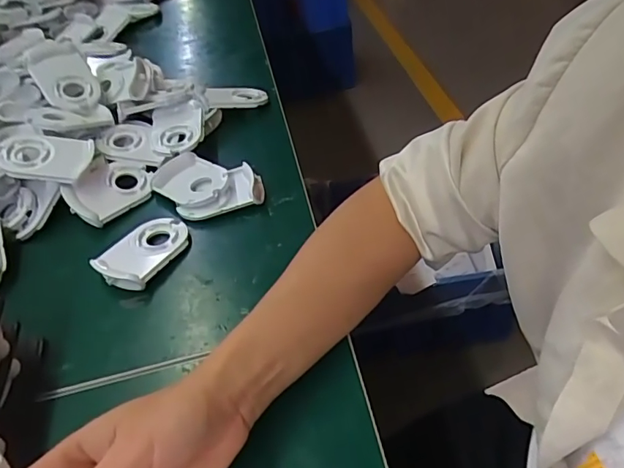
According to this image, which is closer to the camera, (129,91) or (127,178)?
(127,178)

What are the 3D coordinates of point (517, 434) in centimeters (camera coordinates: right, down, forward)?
(23.6, 23.1, 55.4)

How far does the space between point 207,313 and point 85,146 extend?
0.245 m

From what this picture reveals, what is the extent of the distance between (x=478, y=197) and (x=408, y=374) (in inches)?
42.54

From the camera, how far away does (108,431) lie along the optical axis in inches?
10.53

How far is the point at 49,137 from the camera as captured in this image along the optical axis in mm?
530

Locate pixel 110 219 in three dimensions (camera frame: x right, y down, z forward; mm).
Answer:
(-200, -14, 504)

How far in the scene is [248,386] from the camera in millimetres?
300

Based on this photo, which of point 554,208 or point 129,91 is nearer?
point 554,208

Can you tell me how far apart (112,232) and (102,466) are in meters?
0.293

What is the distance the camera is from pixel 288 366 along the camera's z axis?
321mm

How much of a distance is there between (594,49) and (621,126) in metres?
0.038

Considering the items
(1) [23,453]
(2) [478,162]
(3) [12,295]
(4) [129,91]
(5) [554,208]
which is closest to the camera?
(5) [554,208]

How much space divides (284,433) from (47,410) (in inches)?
7.16

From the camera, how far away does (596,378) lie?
23.7 centimetres

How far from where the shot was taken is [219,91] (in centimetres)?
63.5

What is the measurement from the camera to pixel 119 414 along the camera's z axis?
273 millimetres

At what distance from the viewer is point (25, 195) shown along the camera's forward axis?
51.9 cm

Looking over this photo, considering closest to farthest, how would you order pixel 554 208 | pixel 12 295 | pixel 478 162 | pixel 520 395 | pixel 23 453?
pixel 554 208 → pixel 478 162 → pixel 23 453 → pixel 12 295 → pixel 520 395

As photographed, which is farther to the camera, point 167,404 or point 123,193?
point 123,193

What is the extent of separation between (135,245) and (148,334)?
0.095 meters

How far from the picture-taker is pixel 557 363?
281mm

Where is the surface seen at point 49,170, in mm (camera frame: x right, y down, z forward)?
(-257, -62, 498)
